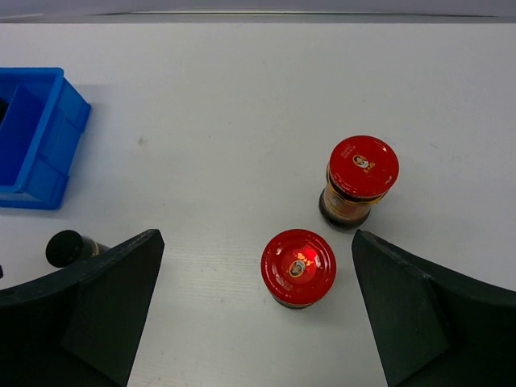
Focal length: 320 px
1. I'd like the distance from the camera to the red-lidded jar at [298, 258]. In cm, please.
27.7cm
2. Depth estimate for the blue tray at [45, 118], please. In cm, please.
42.6cm
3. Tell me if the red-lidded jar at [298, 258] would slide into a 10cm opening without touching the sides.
Yes
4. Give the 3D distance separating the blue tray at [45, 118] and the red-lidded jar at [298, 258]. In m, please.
0.388m
